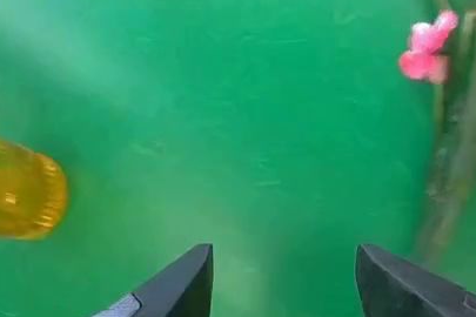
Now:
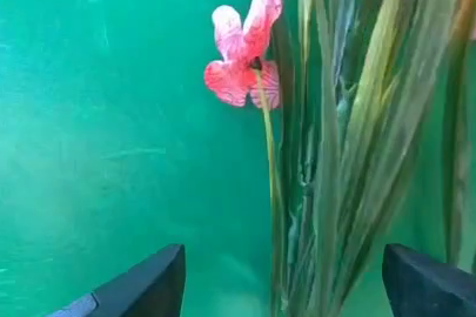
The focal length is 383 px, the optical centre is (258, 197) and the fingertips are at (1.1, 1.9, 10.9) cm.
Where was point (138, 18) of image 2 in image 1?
[366, 33]
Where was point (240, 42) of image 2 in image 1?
[426, 40]
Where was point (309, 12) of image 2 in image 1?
[472, 29]
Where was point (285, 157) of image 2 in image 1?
[446, 108]
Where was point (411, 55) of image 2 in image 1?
out of view
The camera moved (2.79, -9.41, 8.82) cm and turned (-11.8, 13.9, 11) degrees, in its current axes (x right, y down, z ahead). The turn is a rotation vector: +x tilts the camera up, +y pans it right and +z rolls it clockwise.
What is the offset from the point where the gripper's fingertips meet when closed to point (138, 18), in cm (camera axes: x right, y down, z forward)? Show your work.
In image 1: (366, 33)
Lens distortion: small
Without the rotation = (366, 33) rotated by (11.8, -13.9, -11) degrees = (234, -75)
Parallax in x = 234 - 138 = 96 px
Pixels from centre = 234 - 258 = -24 px
Depth = (focal length × move right - pixels from centre × move ahead) / parallax = (383 × 2.79 - (-24) × 8.82) / 96 = (1068.57 - (-211.68)) / 96 = 1280.25 / 96 = 13.3 cm
Right of the camera = (x - centre x) × depth / focal length = (138 - 258) × 13.3 / 383 = -4.2 cm
Down from the camera = (y - centre y) × depth / focal length = (18 - 197) × 13.3 / 383 = -6.2 cm
From the fingertips = (right, down, depth) - fingertips = (-4.2, -6.2, 13.3) - (1.1, 1.9, 10.9) = (-5.3, -8.1, 2.4) cm
Is that point where the fingertips would close? no
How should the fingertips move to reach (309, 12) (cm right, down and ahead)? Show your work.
In image 1: (472, 29)
Lens distortion: small
Without the rotation = (472, 29) rotated by (11.8, -13.9, -11) degrees = (338, -86)
Parallax in y = -86 - 12 = -98 px
Pixels from centre = -86 - 197 = -283 px
Depth = (focal length × move down - pixels from centre × move ahead) / parallax = (383 × (-9.41) - (-283) × 8.82) / (-98) = (-3604.03 - (-2496.06)) / (-98) = -1107.97 / (-98) = 11.3 cm
Right of the camera = (x - centre x) × depth / focal length = (309 - 258) × 11.3 / 383 = 1.5 cm
Down from the camera = (y - centre y) × depth / focal length = (12 - 197) × 11.3 / 383 = -5.5 cm
From the fingertips = (right, down, depth) - fingertips = (1.5, -5.5, 11.3) - (1.1, 1.9, 10.9) = (0.4, -7.4, 0.4) cm
Is that point where the fingertips would close? no
